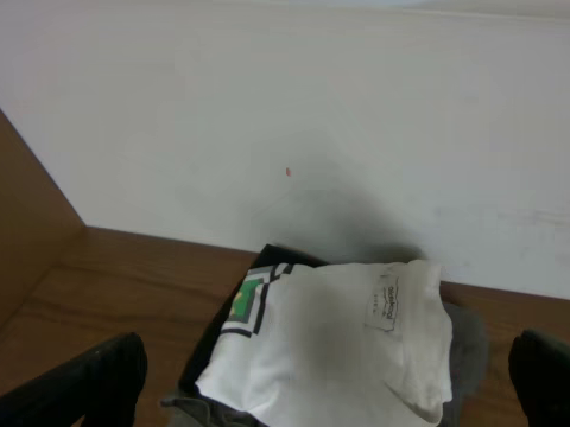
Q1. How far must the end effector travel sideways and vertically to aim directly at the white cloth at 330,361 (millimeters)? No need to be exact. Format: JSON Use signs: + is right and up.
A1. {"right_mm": 1, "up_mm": -200}

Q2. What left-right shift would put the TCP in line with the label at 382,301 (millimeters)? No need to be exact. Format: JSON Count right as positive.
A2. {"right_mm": 52}

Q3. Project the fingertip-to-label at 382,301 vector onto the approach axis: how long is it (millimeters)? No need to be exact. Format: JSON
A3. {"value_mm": 233}

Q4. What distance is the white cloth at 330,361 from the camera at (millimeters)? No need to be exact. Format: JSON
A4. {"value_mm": 347}

